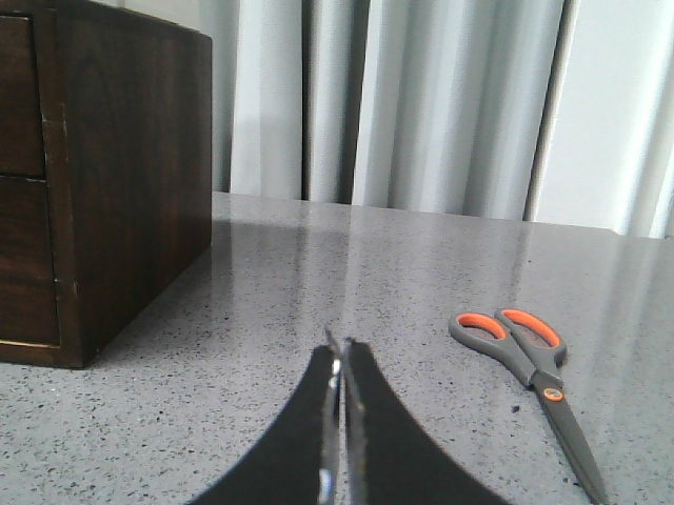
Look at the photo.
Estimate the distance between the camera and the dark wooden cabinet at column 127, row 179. 33.8 cm
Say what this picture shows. A pair of scissors with grey and orange handles lies on a speckled surface near a dark wooden piece of furniture, with the tip of a gripper in the foreground.
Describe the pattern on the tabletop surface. It is light grey with fine dark speckles all over.
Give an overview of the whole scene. A speckled grey surface stretches across the view, with a dark wooden cabinet-like object on the left and a pair of scissors on the right. Pale vertical folds or panels, possibly a curtain, fill the background. A dark, blurry gripper reaches in from the bottom of the frame.
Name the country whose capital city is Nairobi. Nairobi is the capital of Kenya.
